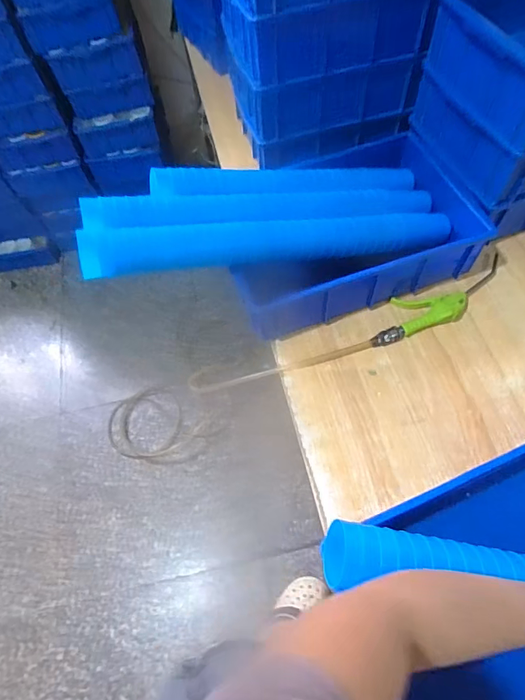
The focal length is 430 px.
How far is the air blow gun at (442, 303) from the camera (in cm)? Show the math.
Opposite edges: (371, 345), (498, 252)
Actual size ≈ 26.5 cm
Apparent size = √((498 - 371)² + (345 - 252)²) = 157 px
Distance from the camera = focal length · actual size / apparent size = 430 · 26.5 / 157 = 72.6 cm
